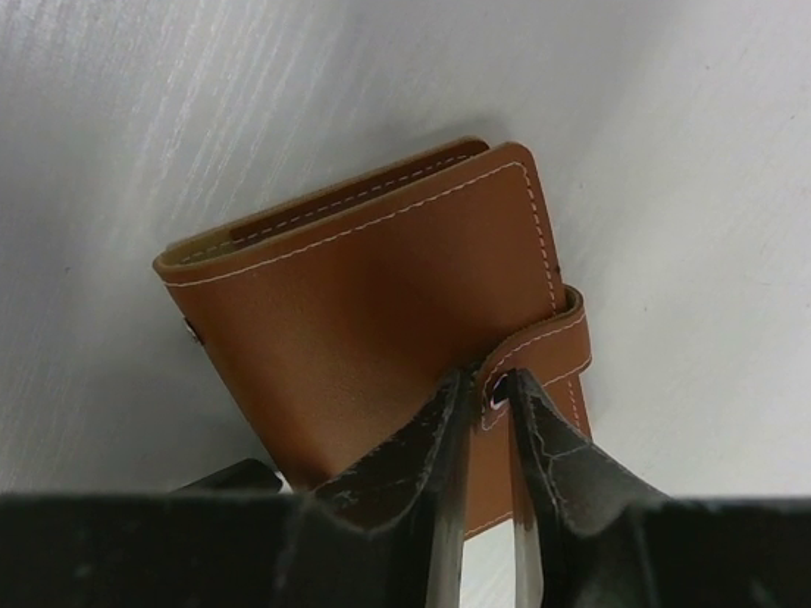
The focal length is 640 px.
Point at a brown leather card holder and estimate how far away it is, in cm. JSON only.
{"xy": [384, 281], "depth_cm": 13.3}
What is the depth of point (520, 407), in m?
0.116
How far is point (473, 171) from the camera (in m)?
0.131
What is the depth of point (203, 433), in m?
0.152
